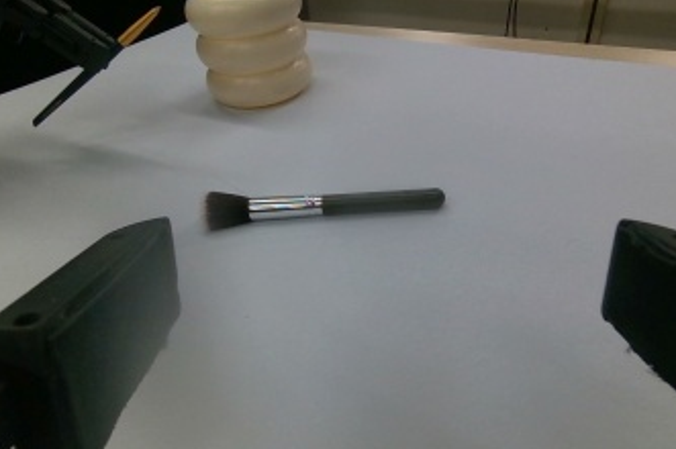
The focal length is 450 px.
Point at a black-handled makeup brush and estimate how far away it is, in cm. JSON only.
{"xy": [233, 209], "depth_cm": 27.4}
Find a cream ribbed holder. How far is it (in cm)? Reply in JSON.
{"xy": [242, 11], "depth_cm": 35.4}
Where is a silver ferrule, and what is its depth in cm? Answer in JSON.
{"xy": [268, 209], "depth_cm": 27.3}
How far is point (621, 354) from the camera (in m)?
0.180
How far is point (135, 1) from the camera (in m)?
0.940
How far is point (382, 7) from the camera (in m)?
1.605
